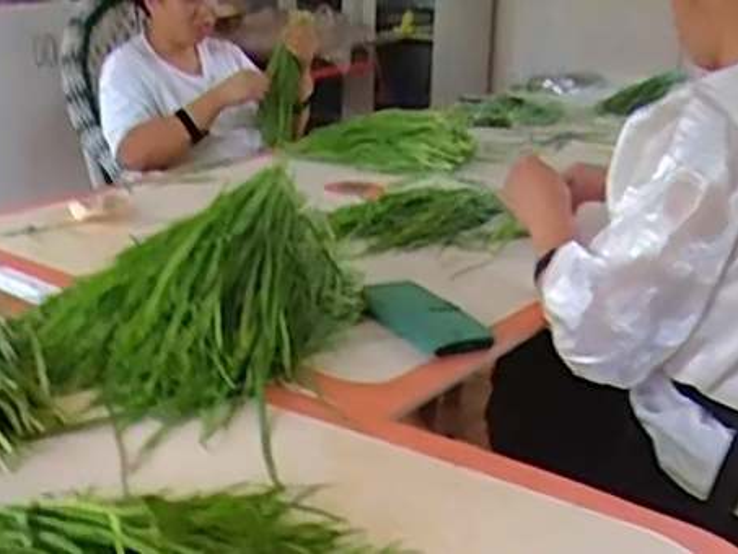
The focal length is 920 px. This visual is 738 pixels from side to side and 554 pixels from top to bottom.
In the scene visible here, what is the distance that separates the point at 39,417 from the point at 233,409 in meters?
0.15

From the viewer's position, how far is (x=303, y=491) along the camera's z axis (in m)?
0.65

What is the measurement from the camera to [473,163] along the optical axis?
1.56m

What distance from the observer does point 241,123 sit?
201.6 centimetres

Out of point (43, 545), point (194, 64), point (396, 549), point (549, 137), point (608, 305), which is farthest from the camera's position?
point (194, 64)

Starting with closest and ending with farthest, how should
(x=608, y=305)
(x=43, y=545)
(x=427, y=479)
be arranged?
1. (x=43, y=545)
2. (x=427, y=479)
3. (x=608, y=305)

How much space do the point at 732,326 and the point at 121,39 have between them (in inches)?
62.67

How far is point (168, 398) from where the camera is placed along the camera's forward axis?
2.513 ft

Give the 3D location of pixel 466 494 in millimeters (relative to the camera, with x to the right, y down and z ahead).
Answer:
(71, 157, 664)

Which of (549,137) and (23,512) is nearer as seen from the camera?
(23,512)

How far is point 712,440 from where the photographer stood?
3.183ft

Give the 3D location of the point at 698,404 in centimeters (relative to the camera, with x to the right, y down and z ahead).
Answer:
(35.3, 13.7, 99.3)

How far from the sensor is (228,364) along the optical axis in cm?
78.3

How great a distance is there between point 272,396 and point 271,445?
69 millimetres

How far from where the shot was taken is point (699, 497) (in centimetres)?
97.9

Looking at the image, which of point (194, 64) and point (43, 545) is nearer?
point (43, 545)

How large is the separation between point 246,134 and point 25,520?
5.258 feet

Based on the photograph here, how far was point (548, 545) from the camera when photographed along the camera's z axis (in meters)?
0.60

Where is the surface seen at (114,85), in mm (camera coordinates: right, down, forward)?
(-556, -419, 1996)

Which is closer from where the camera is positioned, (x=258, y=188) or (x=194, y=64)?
(x=258, y=188)

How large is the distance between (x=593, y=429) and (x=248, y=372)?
0.51 m

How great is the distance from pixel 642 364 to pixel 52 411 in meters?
0.58

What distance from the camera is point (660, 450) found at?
1001 mm
